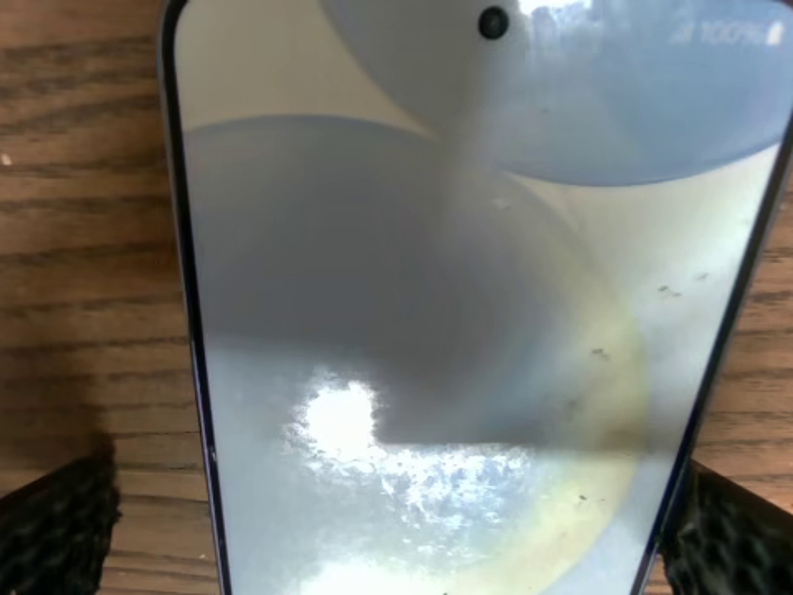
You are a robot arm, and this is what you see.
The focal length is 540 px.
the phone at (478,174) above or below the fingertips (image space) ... Above.
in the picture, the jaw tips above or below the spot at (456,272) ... Below.
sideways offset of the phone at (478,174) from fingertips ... 0.6 in right.
